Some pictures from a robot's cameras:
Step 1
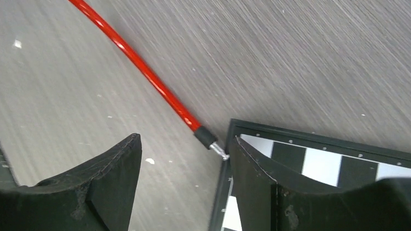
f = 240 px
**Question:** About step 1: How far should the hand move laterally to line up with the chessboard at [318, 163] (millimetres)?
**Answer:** Around 142 mm right.

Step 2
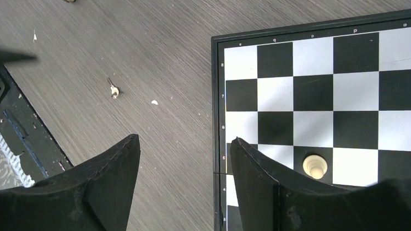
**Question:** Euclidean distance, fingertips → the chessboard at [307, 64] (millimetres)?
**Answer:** That's about 162 mm.

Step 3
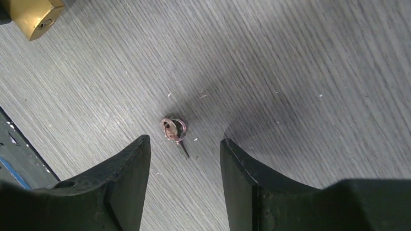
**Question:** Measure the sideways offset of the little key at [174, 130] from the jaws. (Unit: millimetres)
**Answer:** My estimate is 7 mm left.

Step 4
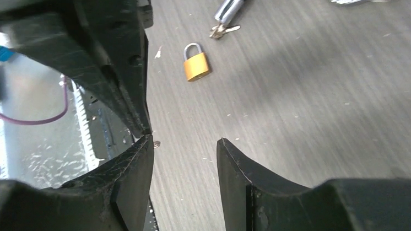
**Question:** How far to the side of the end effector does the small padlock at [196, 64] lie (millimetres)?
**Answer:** 12 mm right, approximately.

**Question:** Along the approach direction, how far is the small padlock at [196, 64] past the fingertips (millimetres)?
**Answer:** Approx. 196 mm.

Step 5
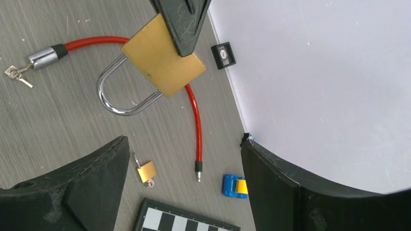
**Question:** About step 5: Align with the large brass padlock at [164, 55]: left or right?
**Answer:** That's left.

